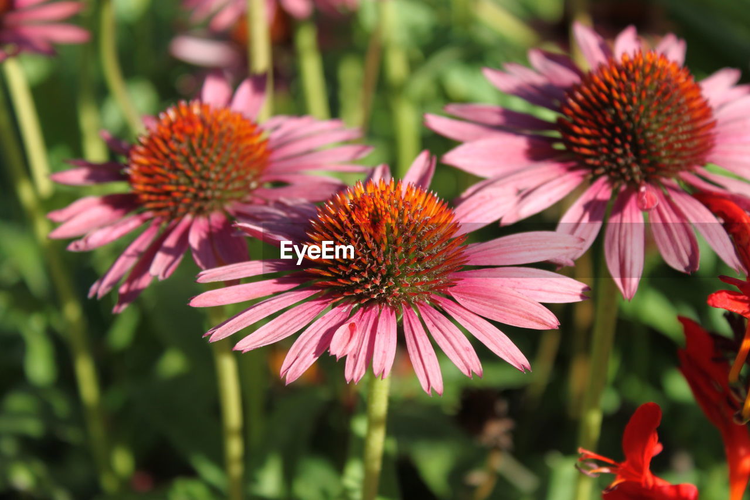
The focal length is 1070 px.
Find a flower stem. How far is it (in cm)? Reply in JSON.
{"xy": [374, 435], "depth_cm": 26.0}
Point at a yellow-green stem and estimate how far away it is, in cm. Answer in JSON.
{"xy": [597, 370], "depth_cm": 28.5}
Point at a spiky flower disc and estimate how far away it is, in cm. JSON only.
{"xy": [388, 244], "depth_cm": 25.8}
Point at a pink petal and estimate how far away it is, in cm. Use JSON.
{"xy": [528, 282], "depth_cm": 25.3}
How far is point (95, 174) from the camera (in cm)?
31.4
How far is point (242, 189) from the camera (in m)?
0.30
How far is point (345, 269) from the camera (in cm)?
25.4
